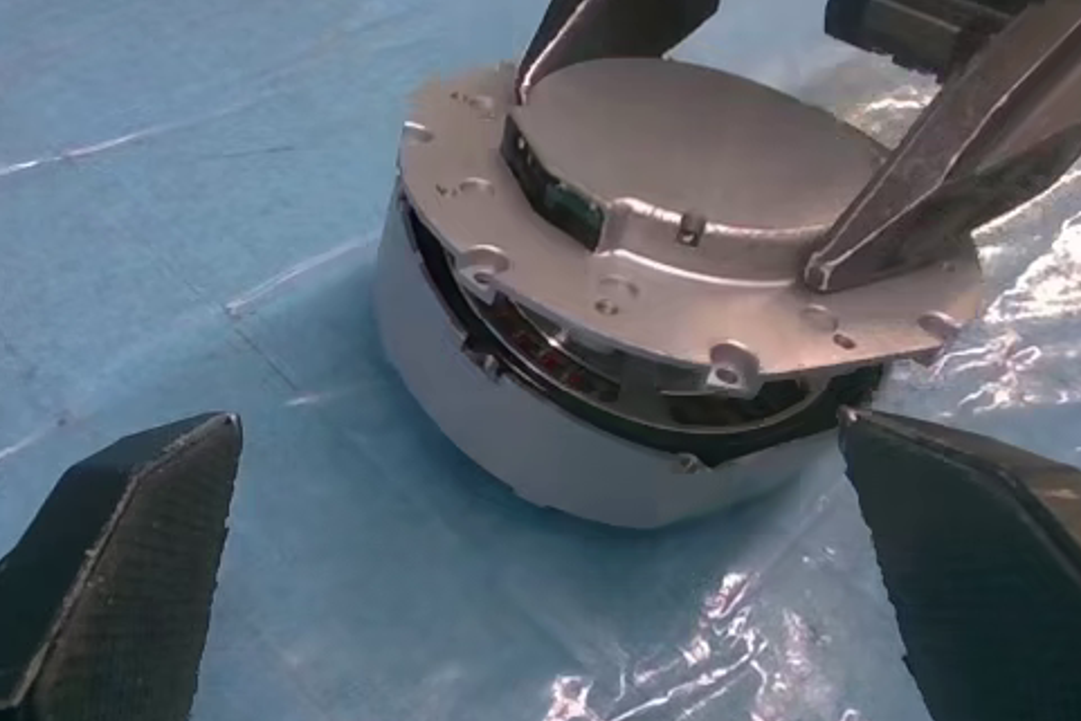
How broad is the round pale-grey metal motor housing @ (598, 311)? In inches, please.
roughly 3.1 in
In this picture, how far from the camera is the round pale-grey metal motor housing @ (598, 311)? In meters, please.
roughly 0.112 m
